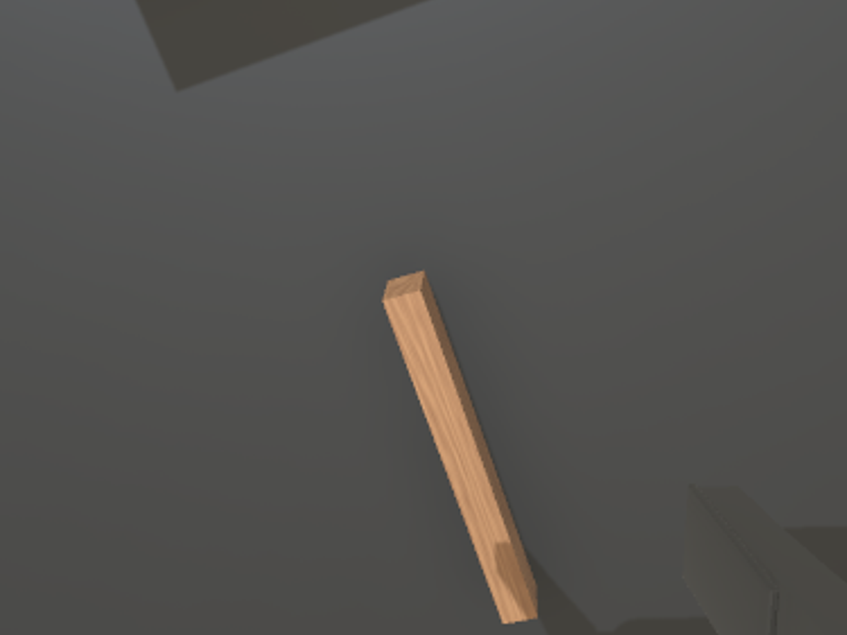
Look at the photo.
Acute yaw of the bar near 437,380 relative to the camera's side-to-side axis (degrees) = 72
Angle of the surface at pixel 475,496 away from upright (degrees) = 90
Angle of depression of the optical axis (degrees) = 65
